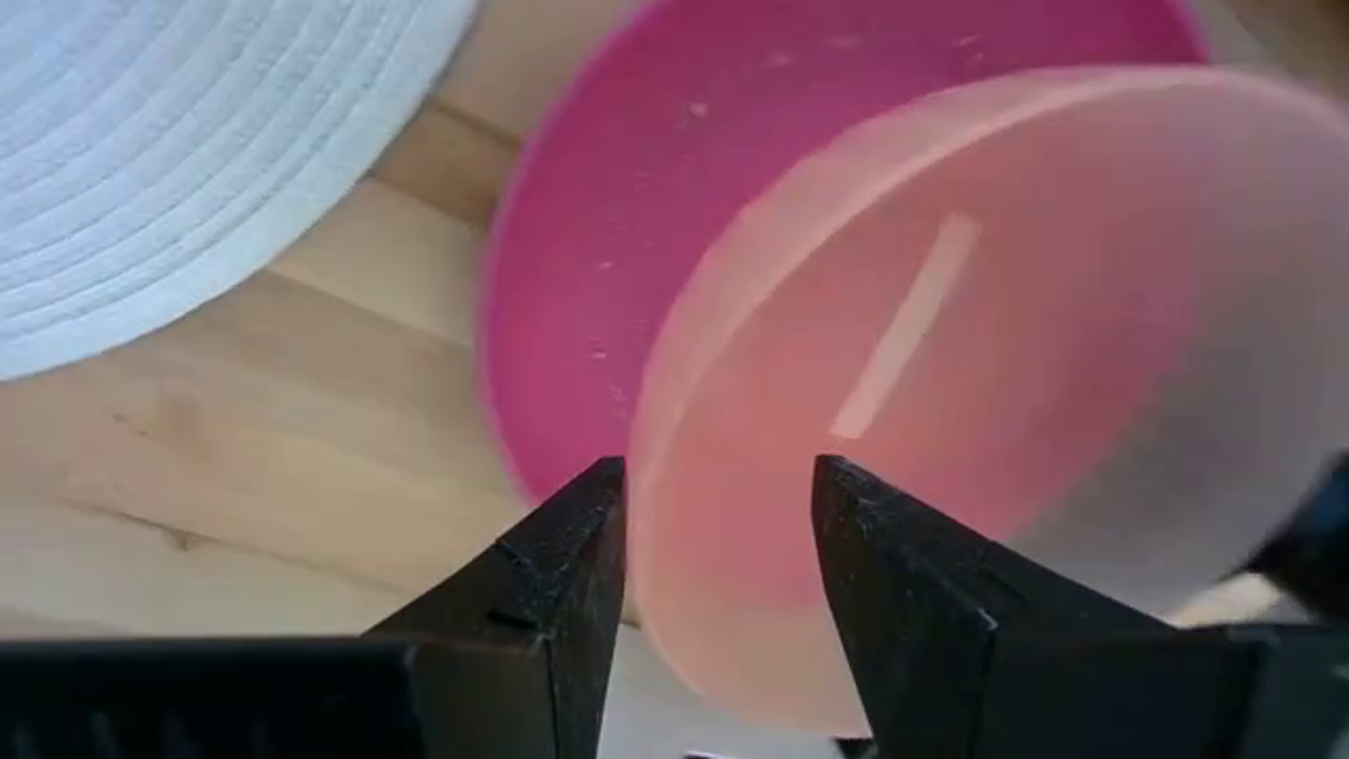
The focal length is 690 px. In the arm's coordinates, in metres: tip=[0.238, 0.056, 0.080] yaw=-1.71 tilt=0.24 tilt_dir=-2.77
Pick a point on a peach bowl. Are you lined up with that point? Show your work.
Peach bowl: pixel (991, 380)
Where the gripper would land: (678, 273)
Error right in the image ≈ 0.090 m
Error up in the image ≈ -0.031 m
Image right, in the arm's axes = (cos(yaw), sin(yaw)) = (cos(-1.71), sin(-1.71)) = (-0.139, -0.990)
Image up, in the arm's axes = (-sin(yaw), cos(yaw)) = (0.990, -0.139)
Move = error right * image right + error up * image up = 0.090 * (-0.139, -0.990) + (-0.031) * (0.990, -0.139) = (-0.043, -0.085) m
Goal = tip + move = (0.238, 0.056) + (-0.043, -0.085) = (0.195, -0.029) m
Length of the move = sqrt((-0.043)^2 + (-0.085)^2) = 0.095 m
Lined up (within 0.02 m)? 0.095 >= 0.02, so no
